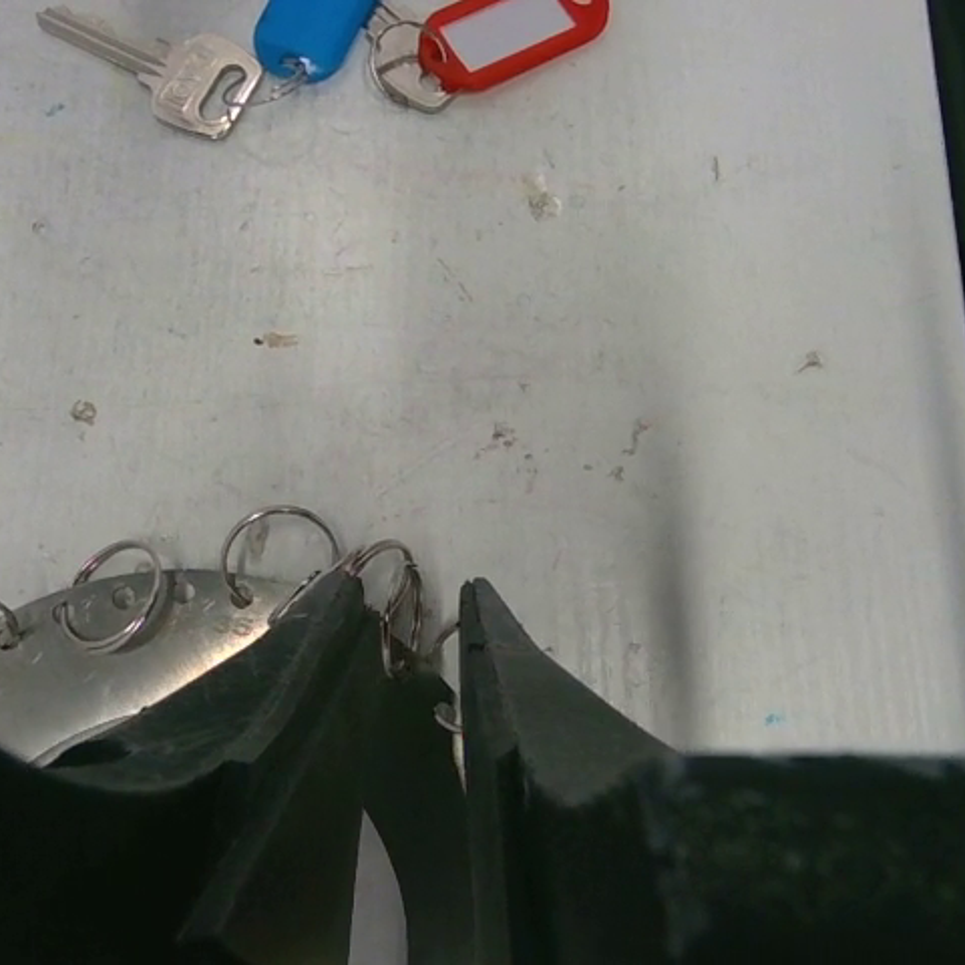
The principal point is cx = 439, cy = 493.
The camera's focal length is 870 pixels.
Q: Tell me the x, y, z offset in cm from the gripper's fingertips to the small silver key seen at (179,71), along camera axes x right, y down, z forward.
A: (-5.4, -11.3, 4.7)
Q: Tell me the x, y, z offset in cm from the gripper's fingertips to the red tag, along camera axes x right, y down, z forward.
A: (2.3, -12.1, 5.1)
